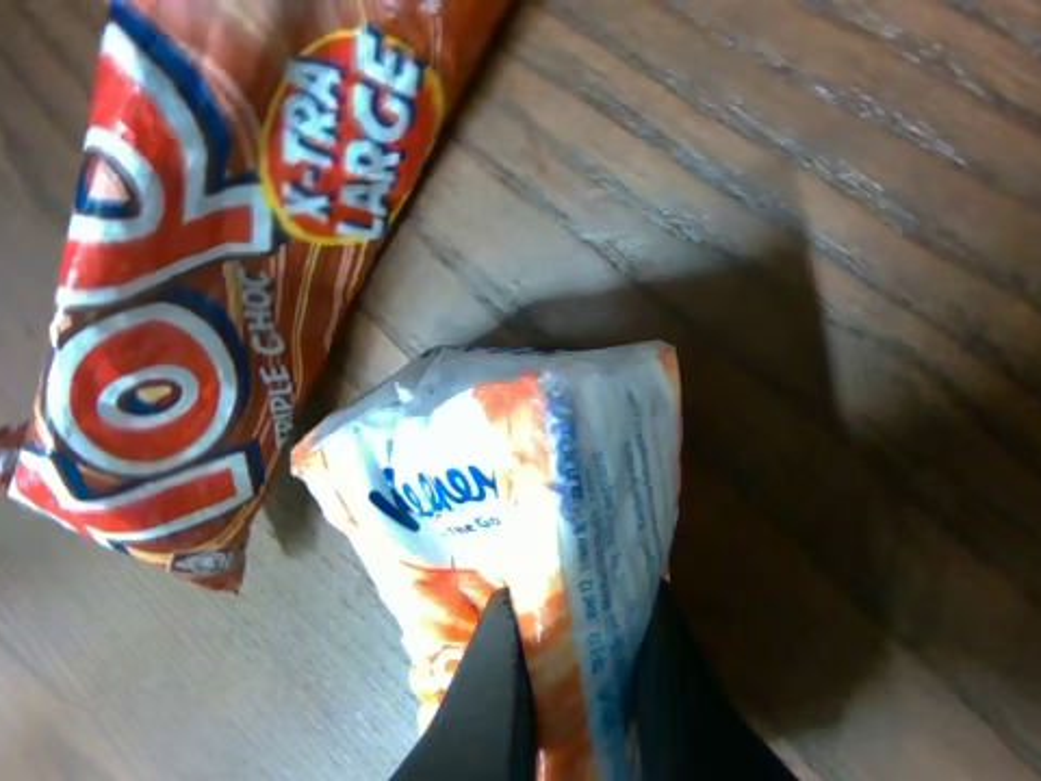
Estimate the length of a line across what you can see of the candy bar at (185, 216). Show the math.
Real size ≈ 4.1 cm
Opposite edges: (81, 168), (356, 296)
Size in the image = √((356 - 81)² + (296 - 168)²) = 303 px
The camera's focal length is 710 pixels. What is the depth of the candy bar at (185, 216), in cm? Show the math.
Depth = focal length · real size / size in the image = 710 · 4.1 / 303 = 9.6 cm
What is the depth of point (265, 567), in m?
0.151
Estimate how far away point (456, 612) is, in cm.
9.2
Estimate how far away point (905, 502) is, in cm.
8.1
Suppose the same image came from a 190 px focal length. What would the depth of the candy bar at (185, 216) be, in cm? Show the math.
Depth = focal length · real size / size in the image = 190 · 4.1 / 303 = 2.6 cm
